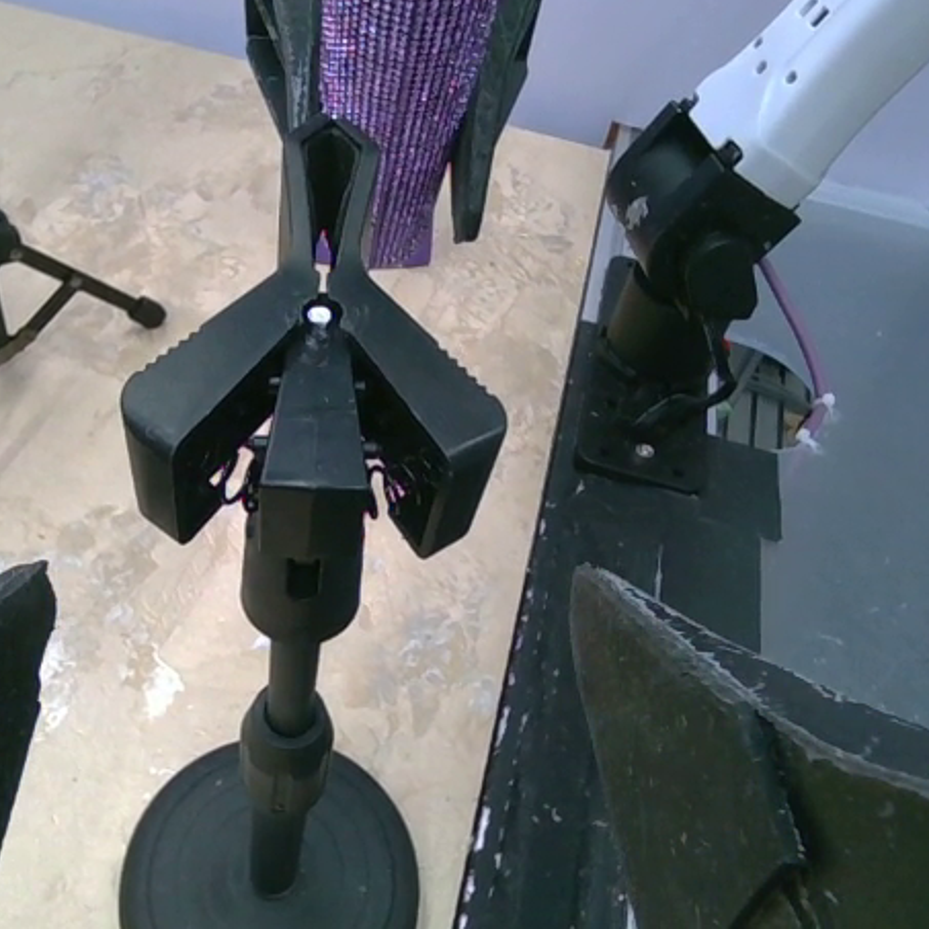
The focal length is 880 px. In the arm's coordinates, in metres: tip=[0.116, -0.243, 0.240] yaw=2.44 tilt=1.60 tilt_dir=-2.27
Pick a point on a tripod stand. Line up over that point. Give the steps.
Tripod stand: at (269, 845)
Spot straight below the gripper: (310, 589)
Error right in the image: about -0.005 m
Error up in the image: about 0.013 m (measured parallel to the ground, though from here the point appears below the landing spot)
Image right, in the arm's axes = (cos(yaw), sin(yaw)) = (cos(2.44), sin(2.44)) = (-0.764, 0.645)
Image up, in the arm's axes = (-sin(yaw), cos(yaw)) = (-0.645, -0.764)
Move = error right * image right + error up * image up = -0.005 * (-0.764, 0.645) + 0.013 * (-0.645, -0.764) = (-0.005, -0.013) m
Target = tip + move = (0.116, -0.243) + (-0.005, -0.013) = (0.111, -0.256) m
Distance to move = sqrt((-0.005)^2 + (-0.013)^2) = 0.014 m
Lined up already (within 0.02 m)? 0.014 < 0.02, so yes
